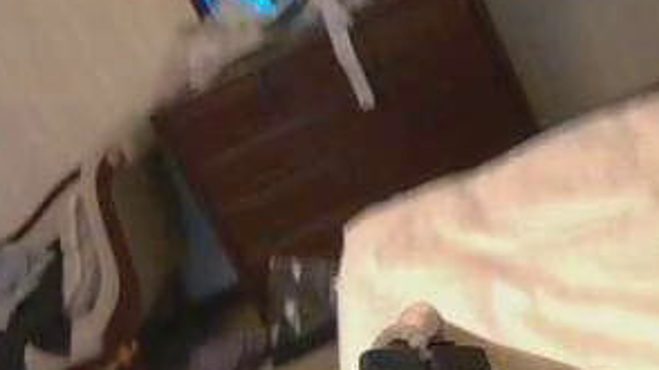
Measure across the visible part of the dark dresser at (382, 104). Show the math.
Real span ~ 113.9 cm
Endpoints: (204, 206), (496, 40)
Apparent span = sqrt((496 - 204)**2 + (206 - 40)**2) = 336 px
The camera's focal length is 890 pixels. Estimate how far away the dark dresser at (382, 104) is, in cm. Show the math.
Distance = focal length * real span / apparent span = 890 * 113.9 / 336 = 301.7 cm
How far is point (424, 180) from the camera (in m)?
3.019
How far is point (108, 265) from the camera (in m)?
2.826
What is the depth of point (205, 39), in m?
2.988
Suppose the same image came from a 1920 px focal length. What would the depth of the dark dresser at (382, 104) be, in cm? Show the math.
Distance = focal length * real span / apparent span = 1920 * 113.9 / 336 = 650.9 cm
